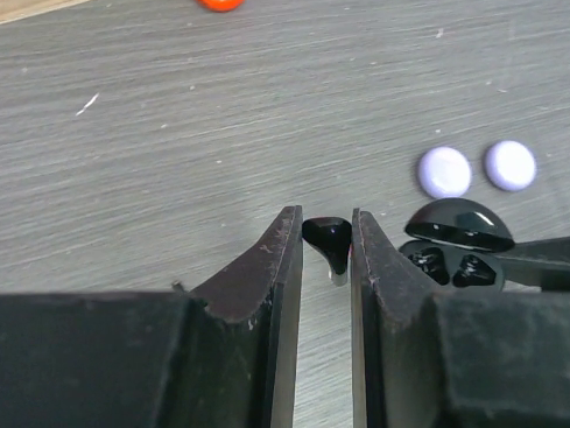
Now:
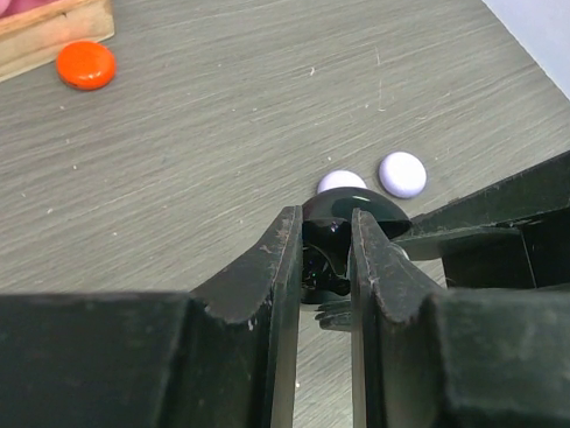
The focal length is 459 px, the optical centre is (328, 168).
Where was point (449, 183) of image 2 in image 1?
[556, 185]
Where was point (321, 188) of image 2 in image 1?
[423, 161]
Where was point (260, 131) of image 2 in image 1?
[374, 87]
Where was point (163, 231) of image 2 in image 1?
[263, 169]
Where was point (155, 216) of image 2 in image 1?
[258, 152]
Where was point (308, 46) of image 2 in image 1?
[441, 4]
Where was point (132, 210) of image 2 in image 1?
[238, 142]
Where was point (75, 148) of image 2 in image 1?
[195, 68]
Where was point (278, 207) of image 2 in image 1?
[376, 170]
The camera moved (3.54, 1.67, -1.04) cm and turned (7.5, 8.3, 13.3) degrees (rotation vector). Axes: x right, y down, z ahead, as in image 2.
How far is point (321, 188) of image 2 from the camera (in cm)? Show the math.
Same point in image 1: (423, 161)
Lens distortion: small
Corrected for the turn = (423, 161) rotated by (-7.5, -8.3, -13.3) degrees = (359, 207)
Parallax in x = 359 - 321 = 38 px
Pixels from centre = 359 - 328 = 31 px
Depth = (focal length * move right - pixels from centre * move ahead) / parallax = (459 * 3.54 - 31 * (-1.04)) / 38 = (1624.86 - (-32.24)) / 38 = 1657.1 / 38 = 43.6 cm
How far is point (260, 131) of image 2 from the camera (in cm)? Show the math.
Same point in image 1: (374, 87)
Lens distortion: small
Corrected for the turn = (374, 87) rotated by (-7.5, -8.3, -13.3) degrees = (295, 147)
Parallax in x = 295 - 260 = 35 px
Pixels from centre = 295 - 328 = -33 px
Depth = (focal length * move right - pixels from centre * move ahead) / parallax = (459 * 3.54 - (-33) * (-1.04)) / 35 = (1624.86 - 34.32) / 35 = 1590.54 / 35 = 45.4 cm
